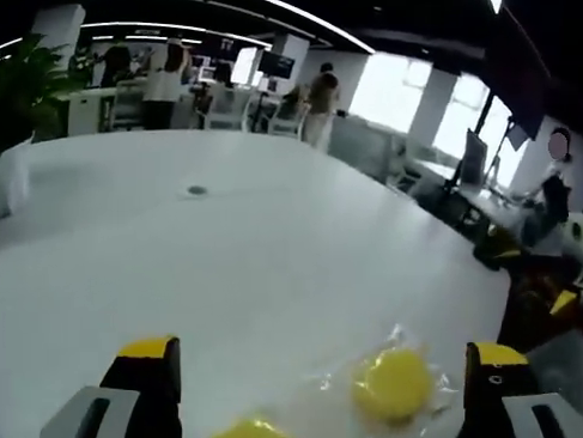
distance from camera to the round block at (394, 383), in inches?

7.2

Is the spot at pixel (423, 423) nearer the camera than the table at (225, 260), or is it the reverse?

spot at pixel (423, 423)

Depth of the spot at pixel (416, 415) from the viewer, in inches?

7.2

I need to know if the spot at pixel (389, 71) is closer than 73 inches to the camera.

no

For the spot at pixel (281, 366) and the spot at pixel (347, 95), which is farther from the camera?

spot at pixel (347, 95)

